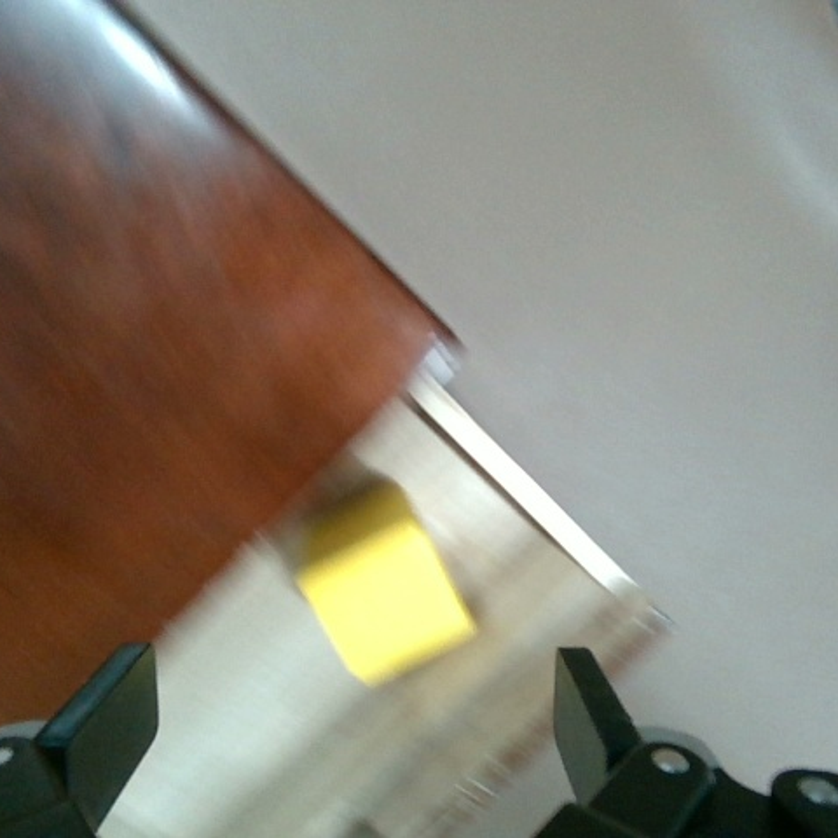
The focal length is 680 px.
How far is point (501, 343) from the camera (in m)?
0.41
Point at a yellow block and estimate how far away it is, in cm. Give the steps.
Pixel: (383, 585)
Edge pixels: (318, 620), (437, 551)
Span in pixels = sqrt((437 - 318)^2 + (620 - 551)^2) = 138 px
Physical span ≈ 5.1 cm
Depth = focal length * physical span / span in pixels = 680 * 5.1 / 138 = 25.1 cm
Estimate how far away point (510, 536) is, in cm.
30.4
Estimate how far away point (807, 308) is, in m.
0.43
